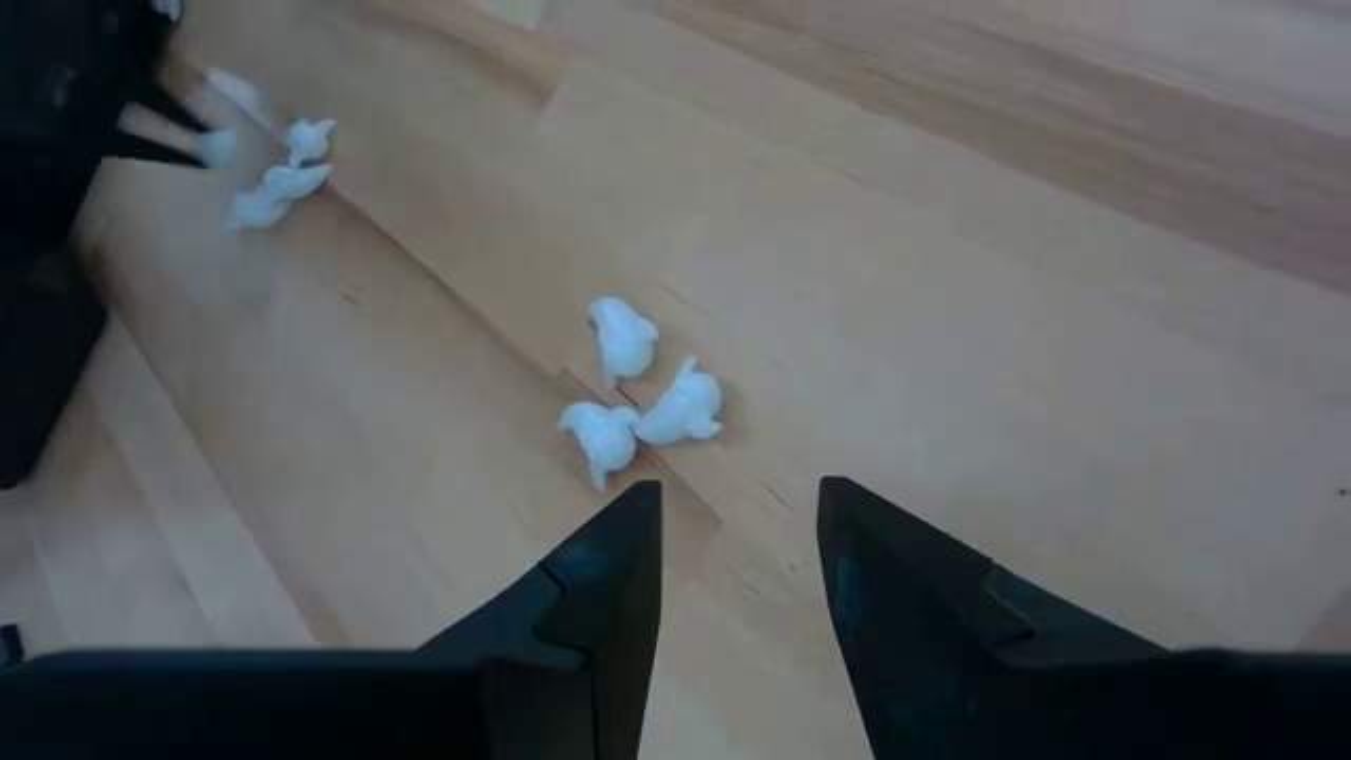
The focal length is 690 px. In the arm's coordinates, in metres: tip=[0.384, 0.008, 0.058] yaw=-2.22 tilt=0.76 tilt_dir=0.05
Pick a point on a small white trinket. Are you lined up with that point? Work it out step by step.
Small white trinket: at (602, 425)
Where the gripper would land, going straight down: (866, 509)
Gap right in the image ≈ -0.070 m
Gap up in the image ≈ 0.023 m
Image right, in the arm's axes = (cos(yaw), sin(yaw)) = (cos(-2.22), sin(-2.22)) = (-0.605, -0.797)
Image up, in the arm's axes = (-sin(yaw), cos(yaw)) = (0.797, -0.605)
Move = gap right · image right + gap up · image up = -0.070 · (-0.605, -0.797) + 0.023 · (0.797, -0.605) = (0.061, 0.042) m
Target = tip + move = (0.384, 0.008) + (0.061, 0.042) = (0.445, 0.050) m
Distance to move = √(0.061² + 0.042²) = 0.074 m
Lined up (within 0.02 m)? 0.074 ≥ 0.02, so no
